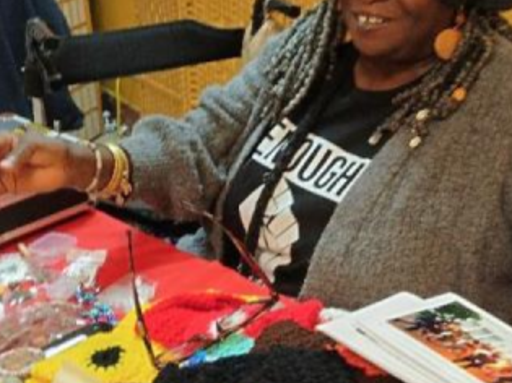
camera to the eyeglasses distance pls
[A] 3.03 metres
[B] 0.84 metres
[C] 0.44 metres
[D] 1.60 metres
D
How distant is the red crocheted item @ (213, 309) from the gold bracelet @ (119, 177)?
[A] 0.77 metres
[B] 0.39 metres
B
What distance is there between the spot at pixel (384, 104) and the eyeglasses @ (220, 323)?
[A] 0.84 metres
[B] 0.46 metres
B
1.5 metres: is the gold bracelet @ (119, 177) farther than that from the camera?
[A] No
[B] Yes
B
